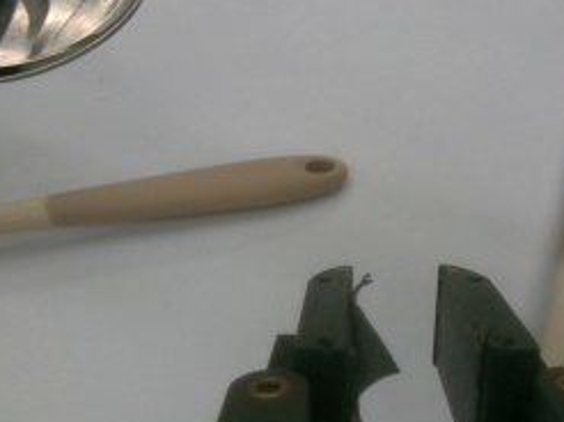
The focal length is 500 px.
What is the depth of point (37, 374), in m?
0.188
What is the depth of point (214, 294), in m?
0.198
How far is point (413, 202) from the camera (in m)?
0.211
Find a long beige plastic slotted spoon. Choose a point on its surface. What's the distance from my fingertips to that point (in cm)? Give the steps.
Where the fingertips would meet: pixel (389, 302), depth ≈ 11.2 cm
Long beige plastic slotted spoon: pixel (264, 182), depth ≈ 21.1 cm
Ahead = object depth − fingertip depth = 21.1 − 11.2 = 9.9 cm
Right of the fingertips ≈ -4.5 cm
Down from the fingertips ≈ -4.5 cm
Total distance = √(ahead² + right² + down²) = √(9.9² + (-4.5)² + (-4.5)²) = 11.8 cm
